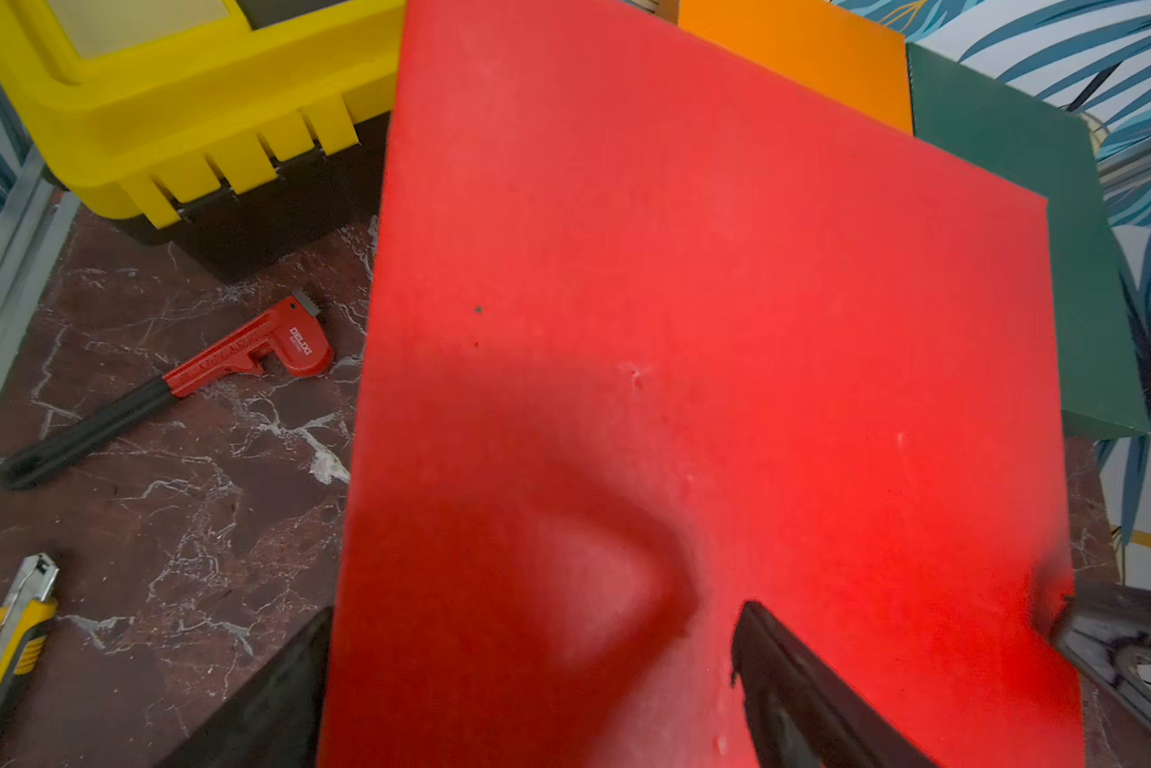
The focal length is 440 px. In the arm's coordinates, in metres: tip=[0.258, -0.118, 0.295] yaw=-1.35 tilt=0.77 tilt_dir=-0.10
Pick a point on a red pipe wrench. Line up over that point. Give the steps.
Red pipe wrench: pixel (238, 357)
Going straight down, the gripper lands at: (541, 620)
Error right in the picture ~ -0.157 m
Error up in the picture ~ 0.120 m
Picture right, in the arm's axes = (cos(yaw), sin(yaw)) = (cos(-1.35), sin(-1.35)) = (0.219, -0.976)
Picture up, in the arm's axes = (-sin(yaw), cos(yaw)) = (0.976, 0.219)
Move = error right * picture right + error up * picture up = -0.157 * (0.219, -0.976) + 0.120 * (0.976, 0.219) = (0.083, 0.180) m
Goal = tip + move = (0.258, -0.118) + (0.083, 0.180) = (0.341, 0.062) m
Length of the move = sqrt(0.083**2 + 0.180**2) = 0.198 m
Lined up to begin with (within 0.02 m)? 0.198 >= 0.02, so no
